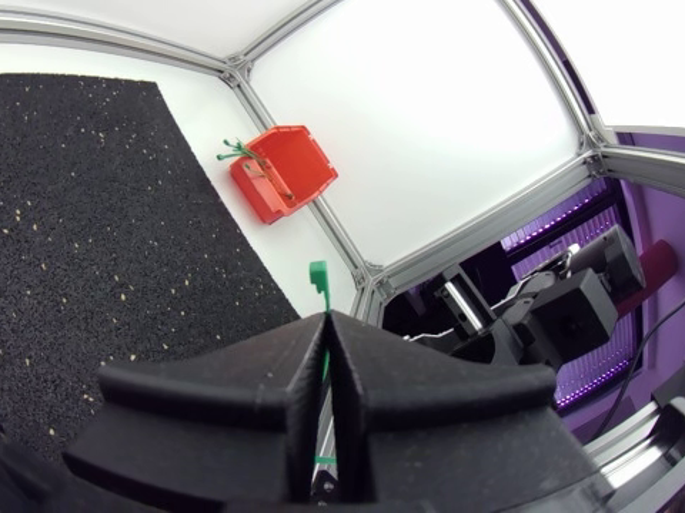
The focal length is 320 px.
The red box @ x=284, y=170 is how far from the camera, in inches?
29 inches
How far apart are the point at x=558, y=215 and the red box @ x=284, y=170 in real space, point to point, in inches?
100 inches
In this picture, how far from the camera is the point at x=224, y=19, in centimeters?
54 centimeters
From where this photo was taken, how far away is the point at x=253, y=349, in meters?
0.06 meters
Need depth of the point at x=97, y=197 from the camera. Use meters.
0.27 meters
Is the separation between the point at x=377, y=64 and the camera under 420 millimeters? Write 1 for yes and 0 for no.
0
